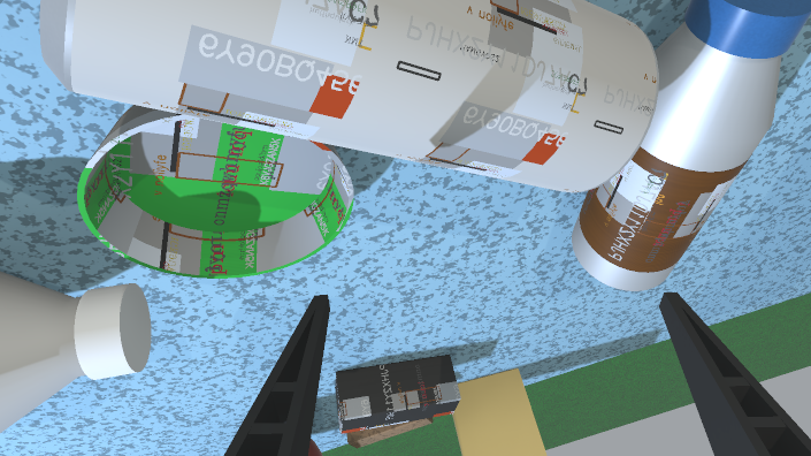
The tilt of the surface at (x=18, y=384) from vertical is 54°.
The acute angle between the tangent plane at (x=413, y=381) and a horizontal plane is 90°.
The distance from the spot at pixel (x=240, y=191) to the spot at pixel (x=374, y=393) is 18.1 cm.
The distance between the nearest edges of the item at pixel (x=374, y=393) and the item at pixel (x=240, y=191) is 14.7 cm.
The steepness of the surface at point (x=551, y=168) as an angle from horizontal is 12°.
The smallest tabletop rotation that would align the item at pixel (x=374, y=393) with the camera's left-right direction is 7°.
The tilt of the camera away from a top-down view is 55°.
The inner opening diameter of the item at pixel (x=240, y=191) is 7.7 cm.
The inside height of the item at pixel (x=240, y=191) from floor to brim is 1.7 cm.
